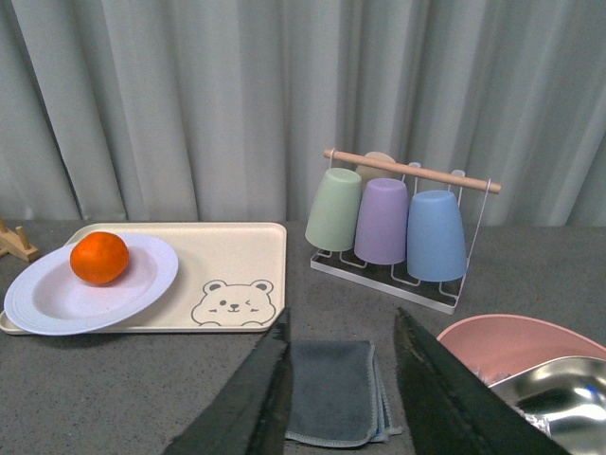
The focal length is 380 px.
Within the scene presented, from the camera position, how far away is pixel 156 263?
58.7 centimetres

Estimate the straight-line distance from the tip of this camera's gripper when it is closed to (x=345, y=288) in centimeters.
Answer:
48.9

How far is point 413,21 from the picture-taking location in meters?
0.59

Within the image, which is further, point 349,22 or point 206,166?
point 206,166

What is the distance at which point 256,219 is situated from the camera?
2.505ft

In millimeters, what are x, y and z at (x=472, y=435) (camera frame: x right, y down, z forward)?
(28, 34, 62)

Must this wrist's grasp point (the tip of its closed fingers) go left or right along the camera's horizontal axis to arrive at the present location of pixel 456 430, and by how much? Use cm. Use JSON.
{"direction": "right", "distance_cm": 2.0}

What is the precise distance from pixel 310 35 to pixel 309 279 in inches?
15.43

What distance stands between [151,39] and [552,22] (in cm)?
62.1

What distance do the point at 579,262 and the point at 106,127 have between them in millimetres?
869

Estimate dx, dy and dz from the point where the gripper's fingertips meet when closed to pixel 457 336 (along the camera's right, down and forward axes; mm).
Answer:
(150, 84, 284)

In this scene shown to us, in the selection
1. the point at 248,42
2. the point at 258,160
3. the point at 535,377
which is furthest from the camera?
the point at 258,160

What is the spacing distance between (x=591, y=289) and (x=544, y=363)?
321mm

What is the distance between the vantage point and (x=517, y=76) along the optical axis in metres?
0.64

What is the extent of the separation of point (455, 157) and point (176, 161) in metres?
0.52

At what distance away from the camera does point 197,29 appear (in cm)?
58.1

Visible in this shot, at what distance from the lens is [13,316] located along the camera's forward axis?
1.556 ft

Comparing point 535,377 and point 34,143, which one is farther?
point 34,143

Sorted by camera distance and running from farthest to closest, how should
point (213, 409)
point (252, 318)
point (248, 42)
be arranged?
1. point (248, 42)
2. point (252, 318)
3. point (213, 409)

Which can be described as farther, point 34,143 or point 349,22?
point 34,143

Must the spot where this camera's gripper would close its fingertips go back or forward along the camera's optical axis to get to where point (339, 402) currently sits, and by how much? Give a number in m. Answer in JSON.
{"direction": "forward", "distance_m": 0.303}

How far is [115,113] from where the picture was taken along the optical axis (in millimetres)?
659

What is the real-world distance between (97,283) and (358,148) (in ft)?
1.66

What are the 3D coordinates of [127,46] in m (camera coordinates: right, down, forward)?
(-0.271, -0.286, 0.576)

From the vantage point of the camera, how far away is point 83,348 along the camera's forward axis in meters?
0.47

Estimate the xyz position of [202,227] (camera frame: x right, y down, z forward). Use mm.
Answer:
(-198, -11, 740)

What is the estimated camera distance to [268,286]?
58.2cm
